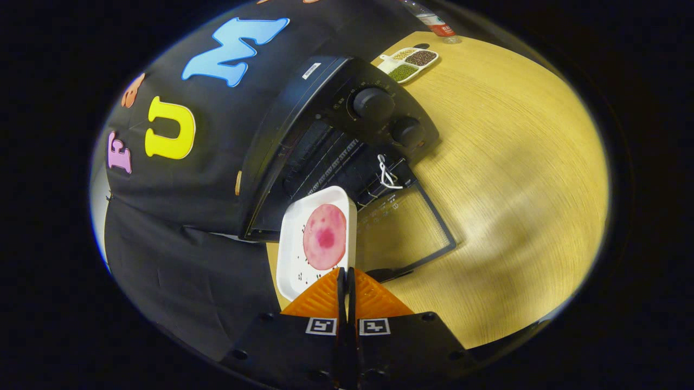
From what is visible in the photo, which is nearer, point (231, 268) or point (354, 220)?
point (354, 220)

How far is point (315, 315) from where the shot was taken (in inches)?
2.85

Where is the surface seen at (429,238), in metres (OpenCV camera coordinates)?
(0.102, 0.060, 0.207)

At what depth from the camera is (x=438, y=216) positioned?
203 mm

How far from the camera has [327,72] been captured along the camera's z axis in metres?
0.107

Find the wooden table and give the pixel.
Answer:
[504, 179]

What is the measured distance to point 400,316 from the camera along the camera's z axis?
6.3 centimetres

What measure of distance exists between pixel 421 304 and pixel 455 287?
0.057m

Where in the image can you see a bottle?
(434, 21)

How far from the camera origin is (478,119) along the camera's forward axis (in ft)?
0.585

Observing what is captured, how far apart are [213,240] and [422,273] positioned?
2.915 ft

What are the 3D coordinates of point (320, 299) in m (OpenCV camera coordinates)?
(-0.020, 0.074, 0.091)

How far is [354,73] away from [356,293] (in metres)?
0.191

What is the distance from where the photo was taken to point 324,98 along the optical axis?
0.121 metres

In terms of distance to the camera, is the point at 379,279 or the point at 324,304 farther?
the point at 379,279

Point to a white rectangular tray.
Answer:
(295, 254)

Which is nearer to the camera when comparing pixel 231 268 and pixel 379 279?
pixel 379 279

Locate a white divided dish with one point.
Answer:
[410, 60]

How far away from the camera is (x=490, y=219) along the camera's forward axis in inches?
5.95

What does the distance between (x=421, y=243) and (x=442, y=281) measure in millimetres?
68

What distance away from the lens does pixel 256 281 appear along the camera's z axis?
0.620 m

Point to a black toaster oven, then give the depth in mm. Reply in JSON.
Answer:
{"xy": [347, 108], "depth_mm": 136}
